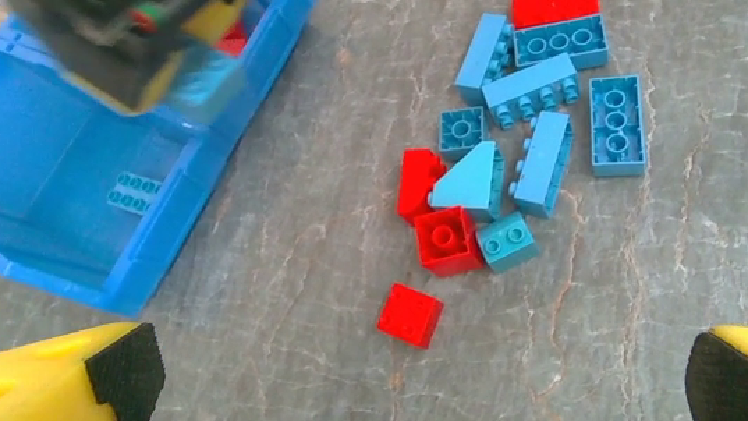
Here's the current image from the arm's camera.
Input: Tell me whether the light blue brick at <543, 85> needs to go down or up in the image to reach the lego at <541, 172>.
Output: Down.
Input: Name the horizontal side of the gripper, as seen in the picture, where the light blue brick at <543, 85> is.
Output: Right.
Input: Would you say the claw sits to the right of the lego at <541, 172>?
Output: No.
